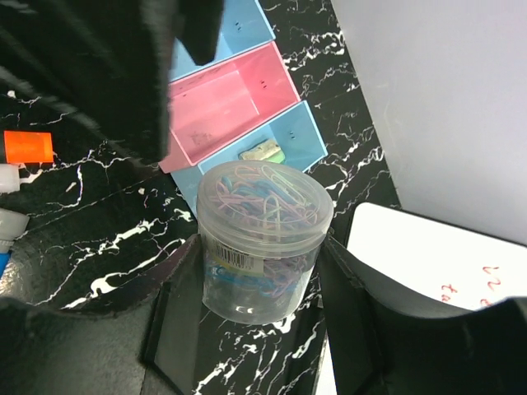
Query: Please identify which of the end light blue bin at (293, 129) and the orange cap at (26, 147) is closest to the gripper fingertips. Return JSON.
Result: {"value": "orange cap"}
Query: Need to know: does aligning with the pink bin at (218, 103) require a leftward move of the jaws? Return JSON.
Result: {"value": true}
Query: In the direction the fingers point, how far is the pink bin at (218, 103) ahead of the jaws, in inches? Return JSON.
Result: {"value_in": 10.6}
